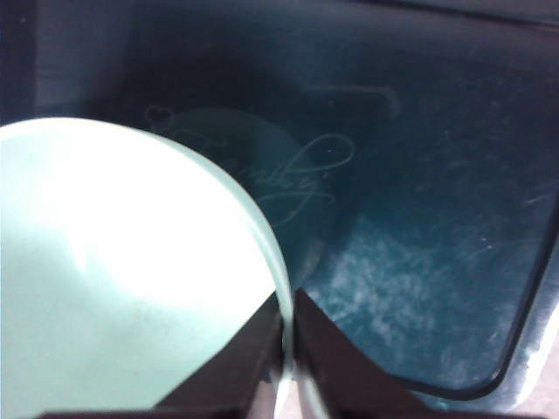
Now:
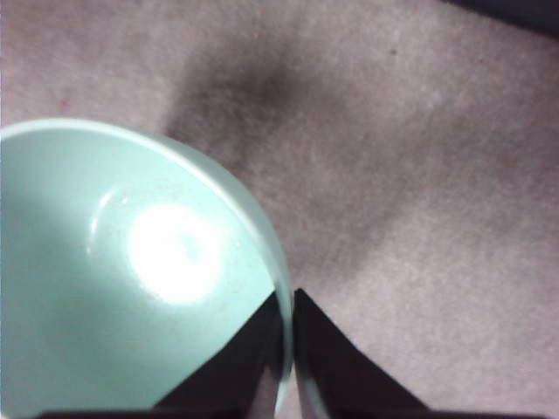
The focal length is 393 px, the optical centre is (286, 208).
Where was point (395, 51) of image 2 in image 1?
hidden
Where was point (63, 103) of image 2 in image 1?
out of view
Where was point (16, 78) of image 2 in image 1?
out of view
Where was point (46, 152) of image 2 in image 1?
out of view
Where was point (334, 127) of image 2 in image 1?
out of view
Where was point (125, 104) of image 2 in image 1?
out of view
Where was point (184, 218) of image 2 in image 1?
out of view
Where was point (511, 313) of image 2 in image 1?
out of view
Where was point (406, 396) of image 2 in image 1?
on the gripper
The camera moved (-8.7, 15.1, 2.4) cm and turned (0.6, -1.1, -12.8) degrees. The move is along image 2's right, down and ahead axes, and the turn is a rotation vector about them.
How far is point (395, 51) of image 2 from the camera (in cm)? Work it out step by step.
Match in image 1: hidden, so can't triangulate
Depth ~ 16.4 cm
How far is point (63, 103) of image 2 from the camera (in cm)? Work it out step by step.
Match in image 1: out of view, so can't triangulate
Depth ~ 20.1 cm
